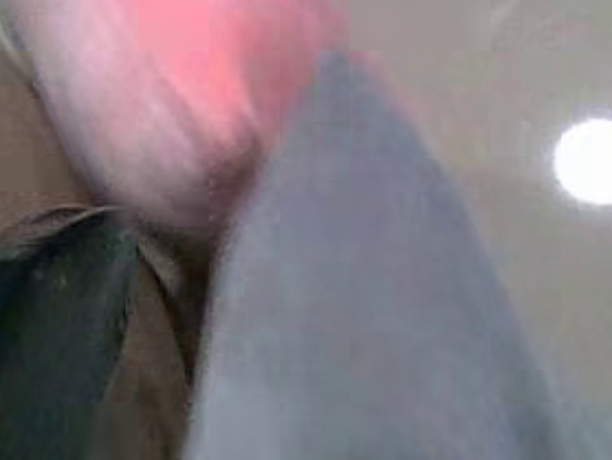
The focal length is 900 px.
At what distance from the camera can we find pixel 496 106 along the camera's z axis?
26.04 inches

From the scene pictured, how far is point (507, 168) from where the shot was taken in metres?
0.63

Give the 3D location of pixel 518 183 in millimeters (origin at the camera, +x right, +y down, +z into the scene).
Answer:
(150, -32, 625)

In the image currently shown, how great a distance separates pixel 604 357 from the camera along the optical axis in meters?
0.55

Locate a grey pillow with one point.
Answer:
(373, 445)

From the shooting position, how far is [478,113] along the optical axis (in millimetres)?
662

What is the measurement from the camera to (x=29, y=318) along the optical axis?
7.8 centimetres

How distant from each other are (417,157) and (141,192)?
9.9 centimetres

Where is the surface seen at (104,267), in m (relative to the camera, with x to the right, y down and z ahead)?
(-0.022, 0.004, 0.101)

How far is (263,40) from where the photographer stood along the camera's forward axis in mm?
302

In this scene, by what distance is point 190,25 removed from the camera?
0.31 metres

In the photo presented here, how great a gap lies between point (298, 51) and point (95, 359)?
217 millimetres

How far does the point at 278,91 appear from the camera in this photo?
29.3cm

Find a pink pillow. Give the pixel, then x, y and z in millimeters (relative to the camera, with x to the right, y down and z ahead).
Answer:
[141,14], at (-58, -77, 317)

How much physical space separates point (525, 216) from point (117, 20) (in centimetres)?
37.0
